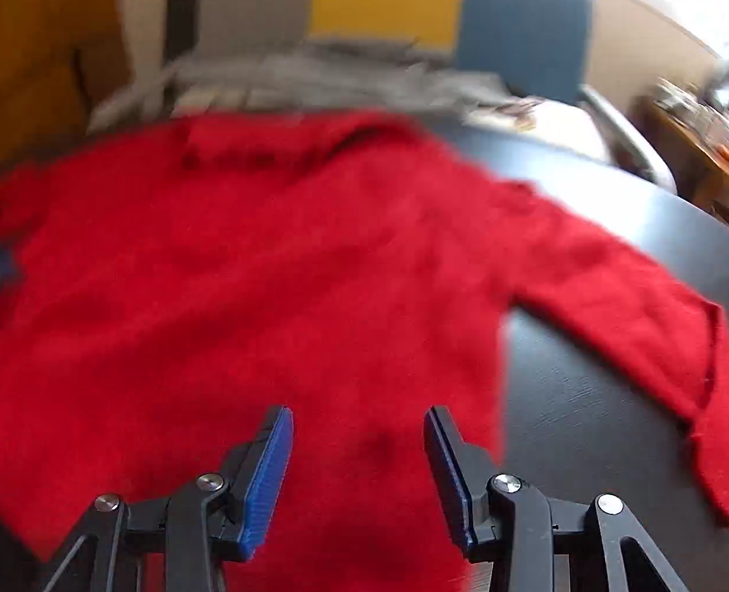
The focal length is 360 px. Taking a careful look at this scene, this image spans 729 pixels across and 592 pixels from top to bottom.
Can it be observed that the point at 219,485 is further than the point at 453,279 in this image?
No

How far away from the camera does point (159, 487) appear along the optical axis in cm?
12.9

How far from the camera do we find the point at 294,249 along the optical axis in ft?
0.743

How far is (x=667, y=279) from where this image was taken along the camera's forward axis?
0.842 ft

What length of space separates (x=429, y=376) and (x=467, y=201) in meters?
0.165

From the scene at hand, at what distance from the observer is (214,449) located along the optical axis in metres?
0.145

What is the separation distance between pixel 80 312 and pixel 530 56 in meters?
1.039

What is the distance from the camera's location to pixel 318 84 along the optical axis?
659 millimetres

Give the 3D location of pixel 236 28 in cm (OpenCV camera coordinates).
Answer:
(-35.2, -76.0, 75.8)

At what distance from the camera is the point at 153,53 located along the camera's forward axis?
1041 millimetres

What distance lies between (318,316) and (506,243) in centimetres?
15.1

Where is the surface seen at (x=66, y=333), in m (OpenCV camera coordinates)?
(-0.195, 0.022, 0.175)

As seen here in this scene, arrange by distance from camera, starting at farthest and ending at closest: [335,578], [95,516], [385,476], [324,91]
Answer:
[324,91] → [385,476] → [335,578] → [95,516]

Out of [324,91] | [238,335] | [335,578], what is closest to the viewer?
[335,578]

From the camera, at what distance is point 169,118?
419mm

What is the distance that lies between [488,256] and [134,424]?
24.1 centimetres

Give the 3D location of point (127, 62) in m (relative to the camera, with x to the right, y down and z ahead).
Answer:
(-1.008, -1.027, 1.046)

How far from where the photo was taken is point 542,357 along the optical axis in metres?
0.198

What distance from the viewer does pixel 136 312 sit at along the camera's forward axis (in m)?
0.188

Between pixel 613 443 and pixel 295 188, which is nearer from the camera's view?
pixel 613 443

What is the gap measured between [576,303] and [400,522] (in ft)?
0.612

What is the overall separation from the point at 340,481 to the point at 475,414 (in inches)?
2.92
